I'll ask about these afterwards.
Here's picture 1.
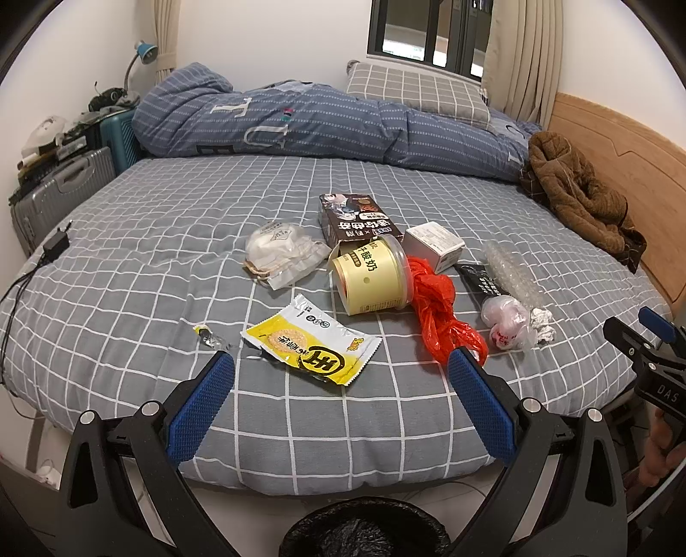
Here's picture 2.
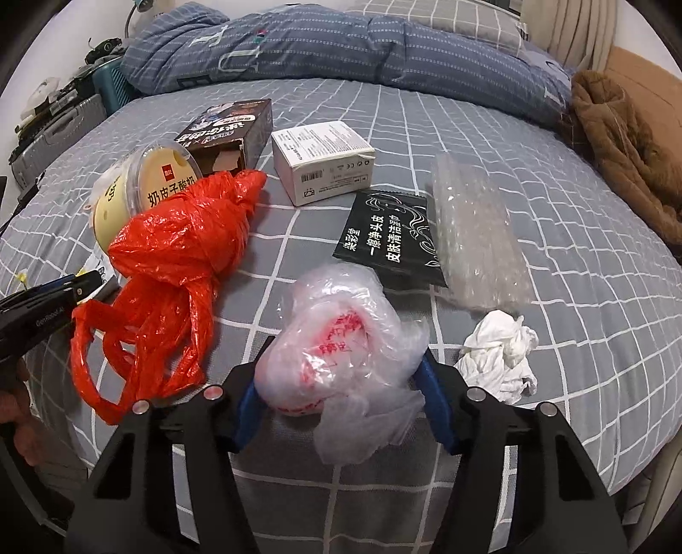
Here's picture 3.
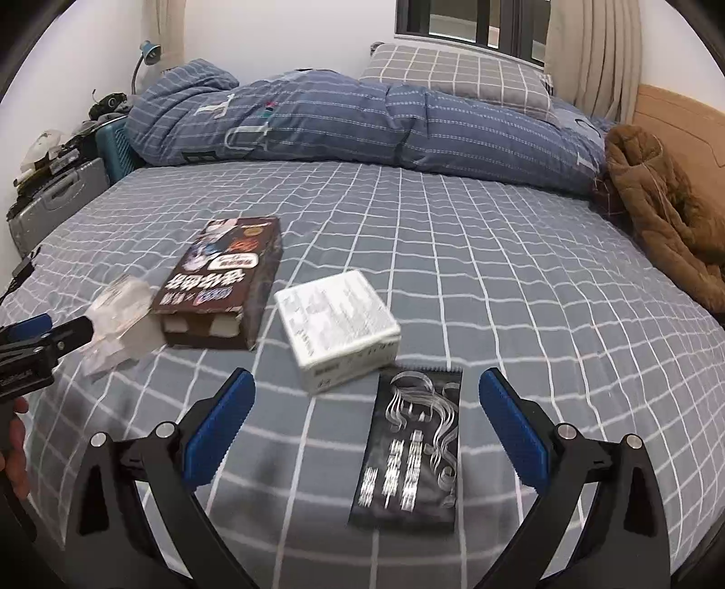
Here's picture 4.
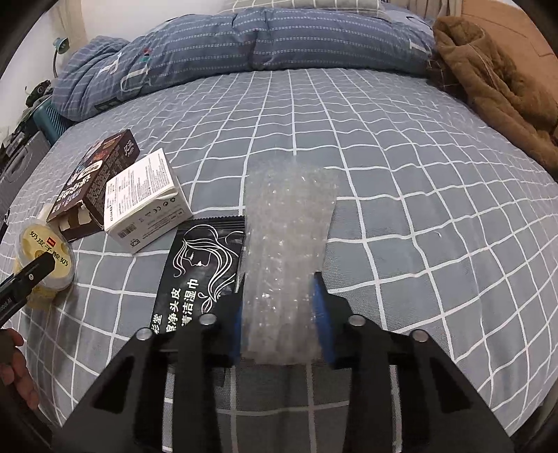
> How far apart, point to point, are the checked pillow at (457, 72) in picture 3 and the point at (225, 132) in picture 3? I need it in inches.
They're about 28.0 inches apart.
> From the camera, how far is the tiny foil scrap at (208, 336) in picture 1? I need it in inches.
9.3 inches, roughly.
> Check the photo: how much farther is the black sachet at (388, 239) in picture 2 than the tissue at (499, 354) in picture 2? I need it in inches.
It's 1.8 inches deeper.
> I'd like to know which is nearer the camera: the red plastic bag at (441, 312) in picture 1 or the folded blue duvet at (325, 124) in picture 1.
The red plastic bag, it seems.
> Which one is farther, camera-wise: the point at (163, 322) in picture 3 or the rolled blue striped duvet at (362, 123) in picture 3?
the rolled blue striped duvet at (362, 123) in picture 3
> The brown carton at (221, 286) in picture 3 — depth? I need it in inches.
Somewhere near 7.6 inches.
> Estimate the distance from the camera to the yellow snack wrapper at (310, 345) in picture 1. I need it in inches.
The yellow snack wrapper at (310, 345) in picture 1 sits about 9.7 inches away.
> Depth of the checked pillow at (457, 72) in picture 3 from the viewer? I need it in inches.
Around 24.6 inches.
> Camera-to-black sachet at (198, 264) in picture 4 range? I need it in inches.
5.4 inches.
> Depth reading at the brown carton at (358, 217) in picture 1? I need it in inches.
Roughly 14.8 inches.
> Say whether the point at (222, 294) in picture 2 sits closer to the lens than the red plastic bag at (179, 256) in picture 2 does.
no
